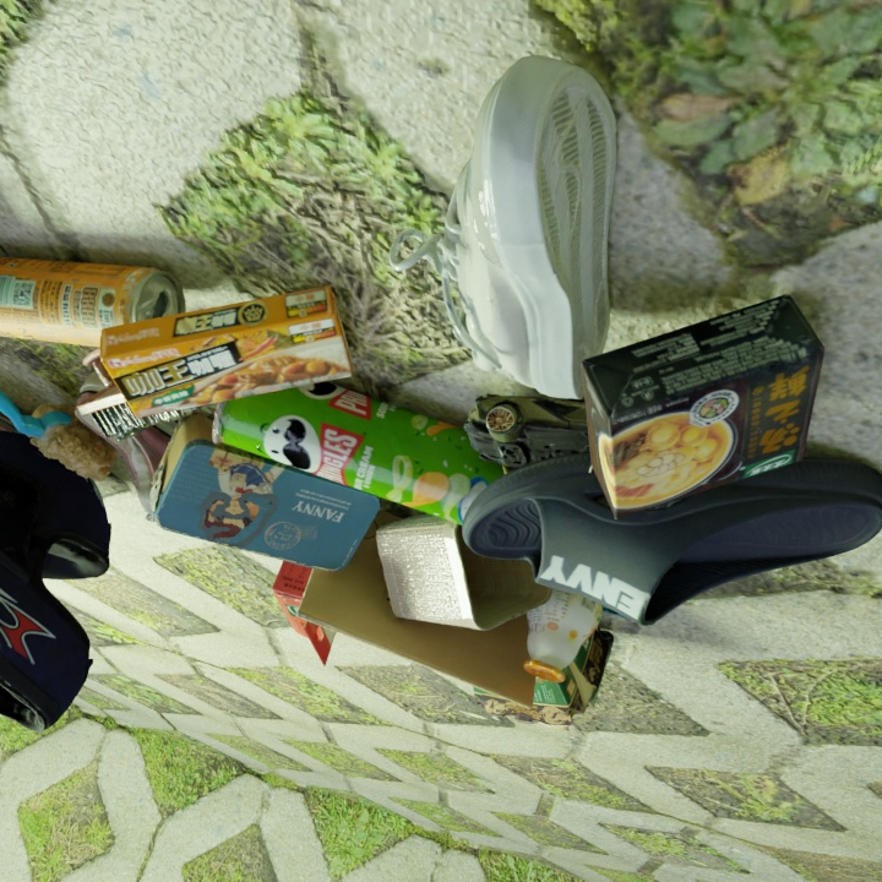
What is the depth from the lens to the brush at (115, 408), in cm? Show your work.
Edge pixels: (86, 356), (187, 415)
Real size across the line of sight ≈ 9.0 cm
Size in the image = sqrt((187 - 86)^2 + (415 - 356)^2) = 117 px
Focal length ≈ 1120 px
Distance = focal length * real size / size in the image = 1120 * 9.0 / 117 = 86.2 cm
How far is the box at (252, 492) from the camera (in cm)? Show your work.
Edge pixels: (161, 462), (355, 554)
Real size across the line of sight ≈ 17.2 cm
Size in the image = sqrt((355 - 161)^2 + (554 - 462)^2) = 215 px
Distance = focal length * real size / size in the image = 1120 * 17.2 / 215 = 89.6 cm
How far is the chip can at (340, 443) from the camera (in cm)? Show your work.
Edge pixels: (228, 401), (482, 487)
Real size across the line of sight ≈ 19.5 cm
Size in the image = sqrt((482 - 228)^2 + (487 - 401)^2) = 268 px
Distance = focal length * real size / size in the image = 1120 * 19.5 / 268 = 81.5 cm
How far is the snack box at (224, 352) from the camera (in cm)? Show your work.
Edge pixels: (105, 375), (343, 331)
Real size across the line of sight ≈ 16.0 cm
Size in the image = sqrt((343 - 105)^2 + (375 - 331)^2) = 242 px
Distance = focal length * real size / size in the image = 1120 * 16.0 / 242 = 74.0 cm
